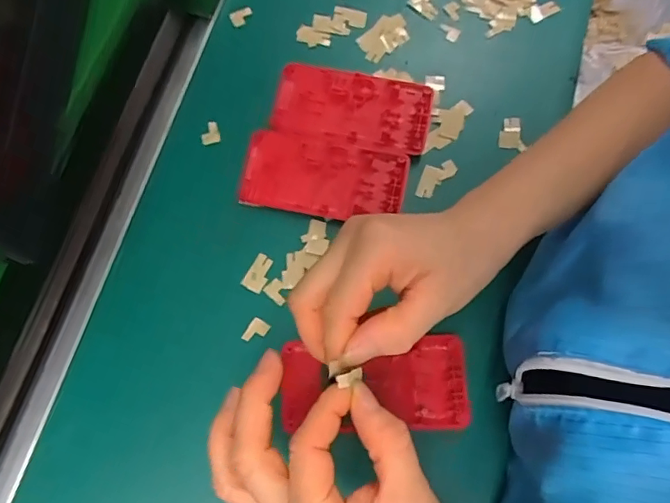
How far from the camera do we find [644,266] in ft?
0.80

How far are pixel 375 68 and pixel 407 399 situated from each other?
268mm

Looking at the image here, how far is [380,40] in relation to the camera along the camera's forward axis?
1.422 ft

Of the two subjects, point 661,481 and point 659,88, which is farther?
point 659,88

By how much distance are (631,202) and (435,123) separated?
181 millimetres

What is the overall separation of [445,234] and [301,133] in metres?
0.19

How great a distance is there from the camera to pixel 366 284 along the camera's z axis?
0.757ft

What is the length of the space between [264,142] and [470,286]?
0.23 metres

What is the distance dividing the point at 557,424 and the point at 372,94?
0.916ft

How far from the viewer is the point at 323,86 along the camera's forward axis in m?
0.41

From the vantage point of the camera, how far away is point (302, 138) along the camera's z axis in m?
0.40

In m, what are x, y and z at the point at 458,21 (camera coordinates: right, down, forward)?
(0.104, -0.193, 0.445)

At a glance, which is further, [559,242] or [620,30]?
[620,30]

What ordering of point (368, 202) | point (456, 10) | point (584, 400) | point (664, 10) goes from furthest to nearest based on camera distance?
point (664, 10) → point (456, 10) → point (368, 202) → point (584, 400)

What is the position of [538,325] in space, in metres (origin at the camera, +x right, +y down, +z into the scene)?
(0.119, 0.044, 0.298)

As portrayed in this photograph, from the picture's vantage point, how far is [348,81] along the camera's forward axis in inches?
16.35

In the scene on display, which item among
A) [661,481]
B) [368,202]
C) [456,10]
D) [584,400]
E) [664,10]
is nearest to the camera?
[661,481]

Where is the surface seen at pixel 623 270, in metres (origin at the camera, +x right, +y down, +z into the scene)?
(0.142, 0.010, 0.252)

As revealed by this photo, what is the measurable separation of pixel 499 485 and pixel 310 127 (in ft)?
0.97

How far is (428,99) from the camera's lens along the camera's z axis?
40.3 centimetres

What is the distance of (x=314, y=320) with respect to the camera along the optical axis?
9.55 inches

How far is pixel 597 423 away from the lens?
22.1cm
